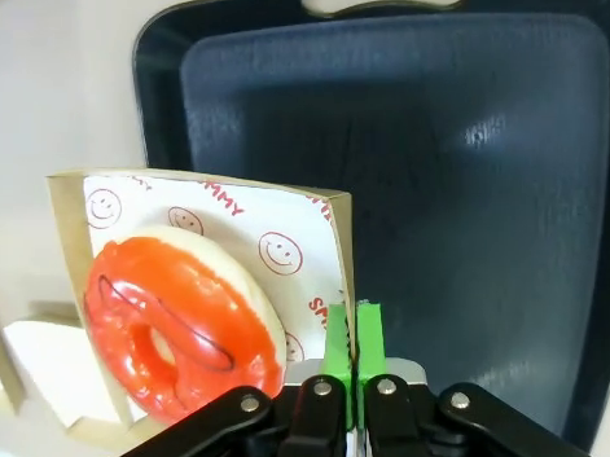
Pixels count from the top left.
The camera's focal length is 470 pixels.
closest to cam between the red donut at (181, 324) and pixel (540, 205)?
the red donut at (181, 324)
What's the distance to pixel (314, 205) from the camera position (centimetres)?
Pixel (314, 205) sits about 14.4 centimetres away.
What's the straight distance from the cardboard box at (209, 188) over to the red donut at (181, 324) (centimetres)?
Best guess: 4.5 centimetres.
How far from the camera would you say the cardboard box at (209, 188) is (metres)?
I'd estimate 0.152 metres.
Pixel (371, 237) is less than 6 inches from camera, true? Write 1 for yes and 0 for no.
0
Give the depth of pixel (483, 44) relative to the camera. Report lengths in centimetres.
It's roughly 22.0 centimetres from the lens.
